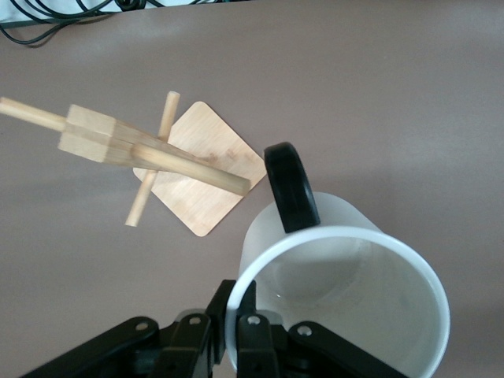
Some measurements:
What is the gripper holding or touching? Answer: The gripper has its fingers at the rim of the white cup.
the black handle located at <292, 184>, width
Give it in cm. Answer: 1.5 cm or so.
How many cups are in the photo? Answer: One cup.
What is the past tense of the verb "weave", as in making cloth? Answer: Wove.
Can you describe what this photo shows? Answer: A black gripper is at the rim of a white cup with a black handle, above a grey-brown surface. Beside the cup is a light wooden stand with a square base and round pegs. Some black cables are visible in the top left corner.
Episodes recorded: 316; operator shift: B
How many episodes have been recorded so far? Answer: 316 episodes have been recorded.
